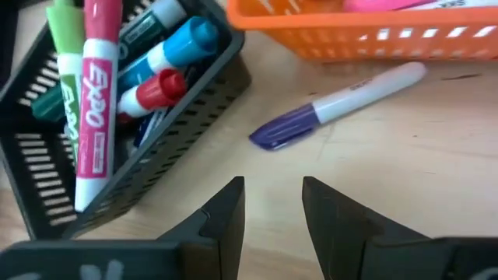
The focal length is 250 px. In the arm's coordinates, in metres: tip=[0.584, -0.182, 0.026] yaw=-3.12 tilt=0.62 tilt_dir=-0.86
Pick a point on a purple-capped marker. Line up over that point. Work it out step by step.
Purple-capped marker: pixel (334, 105)
Spot straight below the gripper: (293, 180)
Error right in the picture ≈ 0.024 m
Error up in the picture ≈ 0.037 m
Picture right, in the arm's axes = (cos(yaw), sin(yaw)) = (cos(-3.12), sin(-3.12)) = (-1.000, -0.022)
Picture up, in the arm's axes = (-sin(yaw), cos(yaw)) = (0.022, -1.000)
Move = error right × picture right + error up × picture up = 0.024 × (-1.000, -0.022) + 0.037 × (0.022, -1.000) = (-0.023, -0.038) m
New position = tip + move = (0.584, -0.182) + (-0.023, -0.038) = (0.561, -0.220) m
Length of the move = √((-0.023)² + (-0.038)²) = 0.044 m
Lined up already (within 0.02 m)? 0.044 ≥ 0.02, so no
